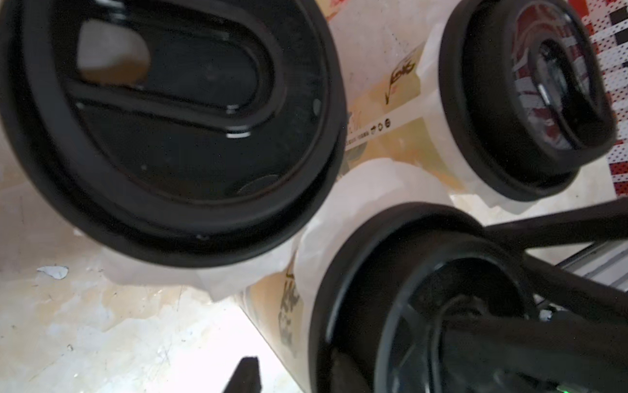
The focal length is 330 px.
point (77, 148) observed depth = 0.058 metres
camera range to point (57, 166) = 0.064 metres
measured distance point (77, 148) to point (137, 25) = 0.029 metres
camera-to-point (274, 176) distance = 0.079 metres
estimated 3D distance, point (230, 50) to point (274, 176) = 0.031 metres
